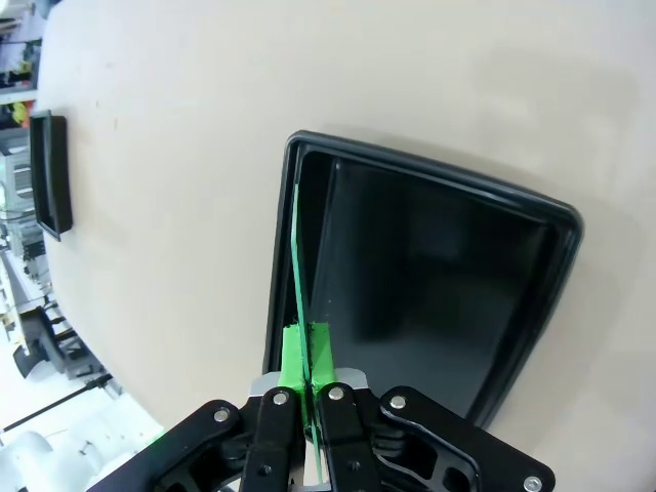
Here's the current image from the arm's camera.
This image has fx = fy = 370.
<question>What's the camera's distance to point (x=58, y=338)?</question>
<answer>about 2.576 m</answer>
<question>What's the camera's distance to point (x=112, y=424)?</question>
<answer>about 0.644 m</answer>
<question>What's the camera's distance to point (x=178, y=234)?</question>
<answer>about 0.294 m</answer>
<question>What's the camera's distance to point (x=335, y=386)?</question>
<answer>about 0.107 m</answer>
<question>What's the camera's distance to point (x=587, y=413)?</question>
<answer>about 0.152 m</answer>
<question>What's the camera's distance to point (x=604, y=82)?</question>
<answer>about 0.115 m</answer>
